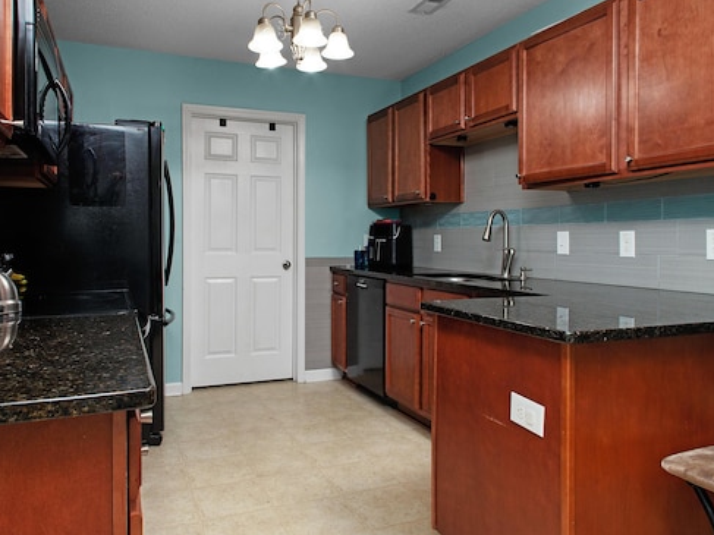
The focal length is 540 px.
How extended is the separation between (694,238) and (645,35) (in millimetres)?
865

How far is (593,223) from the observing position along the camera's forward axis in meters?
2.87

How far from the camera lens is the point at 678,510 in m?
1.56

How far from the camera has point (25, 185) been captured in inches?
91.2

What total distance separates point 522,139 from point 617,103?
0.56m

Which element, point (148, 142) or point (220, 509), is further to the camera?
point (148, 142)

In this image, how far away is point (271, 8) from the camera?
3.11 metres

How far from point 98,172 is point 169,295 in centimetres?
140

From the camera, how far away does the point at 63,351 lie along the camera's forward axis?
1131mm

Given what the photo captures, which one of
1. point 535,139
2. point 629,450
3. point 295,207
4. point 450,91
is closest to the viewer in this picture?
point 629,450

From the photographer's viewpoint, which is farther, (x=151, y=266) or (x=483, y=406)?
(x=151, y=266)

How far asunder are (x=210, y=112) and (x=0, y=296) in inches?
107

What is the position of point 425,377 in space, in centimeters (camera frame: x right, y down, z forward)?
(39, 63, 318)

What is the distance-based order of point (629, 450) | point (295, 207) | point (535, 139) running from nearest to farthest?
point (629, 450)
point (535, 139)
point (295, 207)

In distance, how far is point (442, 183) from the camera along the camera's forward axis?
150 inches

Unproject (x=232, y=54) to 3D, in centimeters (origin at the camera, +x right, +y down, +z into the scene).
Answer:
(-91, -155, 388)

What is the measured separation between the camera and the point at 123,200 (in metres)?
2.75

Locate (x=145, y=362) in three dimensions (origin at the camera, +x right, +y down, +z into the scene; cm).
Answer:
(-41, 18, 104)

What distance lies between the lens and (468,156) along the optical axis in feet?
12.6

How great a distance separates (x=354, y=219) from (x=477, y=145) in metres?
1.24

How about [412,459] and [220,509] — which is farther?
[412,459]

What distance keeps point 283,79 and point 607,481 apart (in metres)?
3.64

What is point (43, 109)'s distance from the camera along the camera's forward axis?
1.52m
